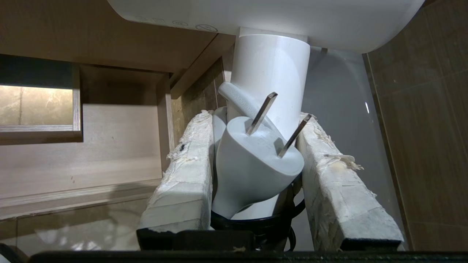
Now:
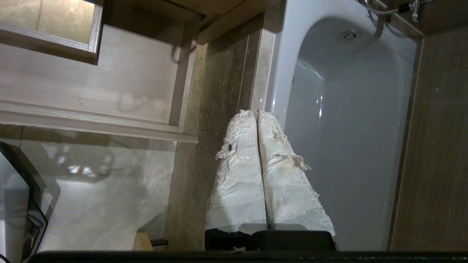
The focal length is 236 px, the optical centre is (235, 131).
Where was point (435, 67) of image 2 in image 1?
[383, 63]
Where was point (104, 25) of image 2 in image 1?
[83, 105]
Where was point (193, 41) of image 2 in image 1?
[167, 97]
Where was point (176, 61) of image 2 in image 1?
[155, 119]
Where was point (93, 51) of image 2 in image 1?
[78, 129]
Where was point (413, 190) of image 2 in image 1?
[409, 175]
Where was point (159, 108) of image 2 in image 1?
[149, 166]
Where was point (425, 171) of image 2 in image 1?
[412, 155]
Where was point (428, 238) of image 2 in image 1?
[440, 218]
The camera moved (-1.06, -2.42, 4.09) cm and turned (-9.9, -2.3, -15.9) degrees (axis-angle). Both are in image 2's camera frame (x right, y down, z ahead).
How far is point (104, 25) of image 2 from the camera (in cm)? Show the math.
In image 1: (83, 105)
Lens distortion: small
Corrected for the turn = (83, 105) rotated by (9.9, 2.3, 15.9) degrees = (108, 23)
Parallax in x = 108 - 104 = 4 px, too small to triangulate
Depth: about 70.1 cm
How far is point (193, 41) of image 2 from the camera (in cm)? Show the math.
In image 1: (167, 97)
Lens distortion: small
Corrected for the turn = (167, 97) rotated by (9.9, 2.3, 15.9) degrees = (192, 38)
Parallax in y = 38 - 41 = -3 px, too small to triangulate
Depth: about 72.8 cm
